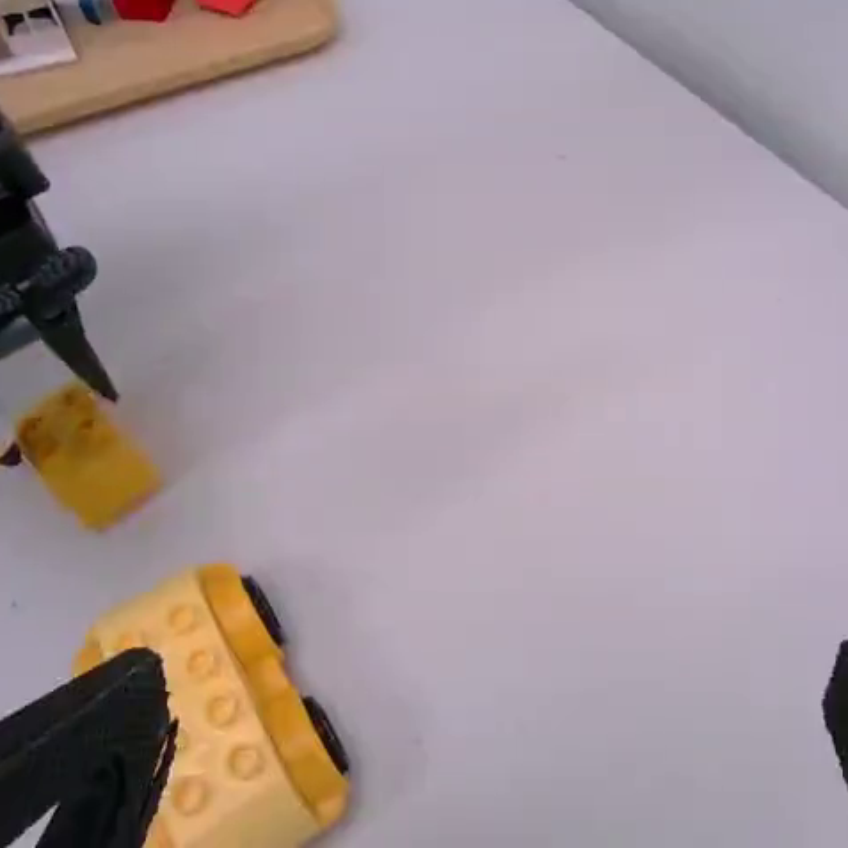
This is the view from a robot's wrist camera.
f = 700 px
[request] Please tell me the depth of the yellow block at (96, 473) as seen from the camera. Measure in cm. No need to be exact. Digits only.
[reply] 26
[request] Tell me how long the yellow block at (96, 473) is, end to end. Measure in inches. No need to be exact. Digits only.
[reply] 2
